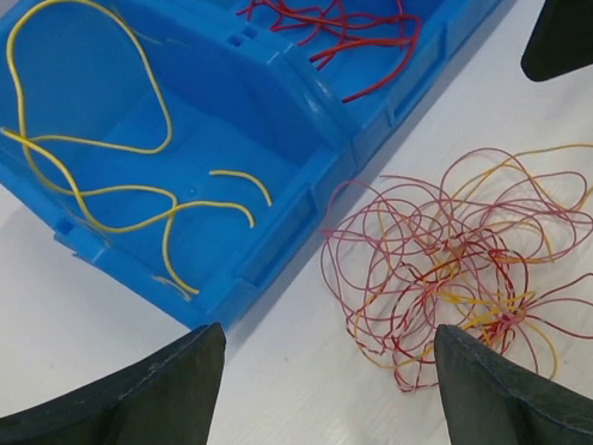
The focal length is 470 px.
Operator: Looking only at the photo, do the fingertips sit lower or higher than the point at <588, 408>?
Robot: higher
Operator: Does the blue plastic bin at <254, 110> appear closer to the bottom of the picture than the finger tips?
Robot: no
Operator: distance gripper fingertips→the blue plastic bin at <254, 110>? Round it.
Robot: approx. 22 cm
